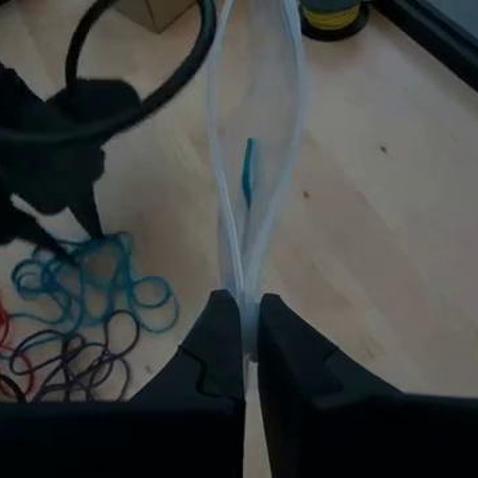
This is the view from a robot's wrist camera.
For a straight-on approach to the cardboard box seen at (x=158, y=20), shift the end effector 0.052 metres to the left and 0.111 metres up.
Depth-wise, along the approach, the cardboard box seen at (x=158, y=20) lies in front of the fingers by 0.386 metres.
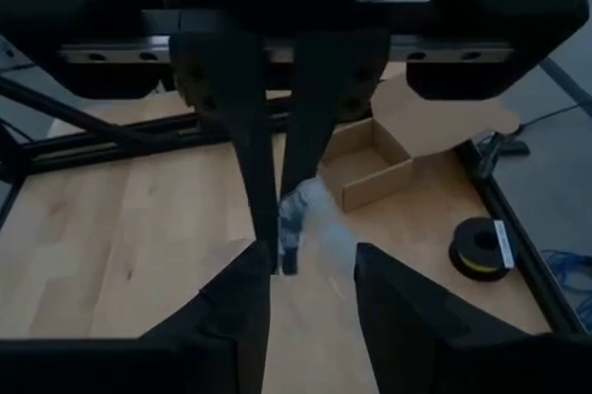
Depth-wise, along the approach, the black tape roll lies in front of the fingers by 0.293 metres.
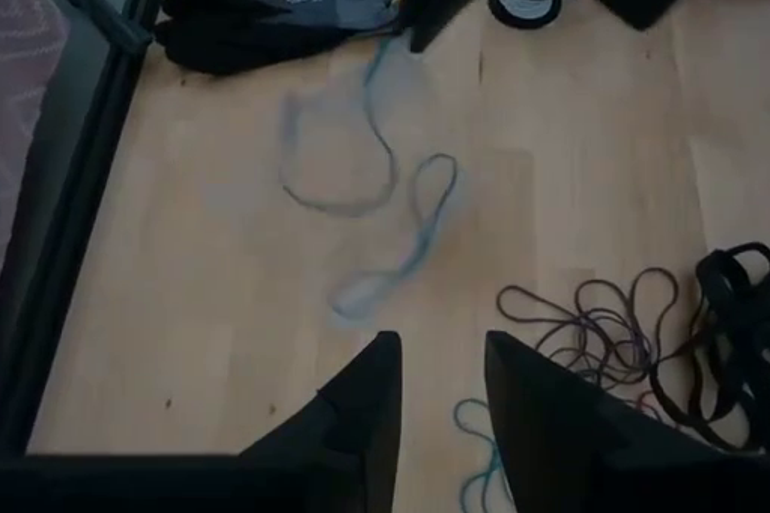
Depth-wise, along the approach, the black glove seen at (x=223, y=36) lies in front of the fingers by 0.361 metres.
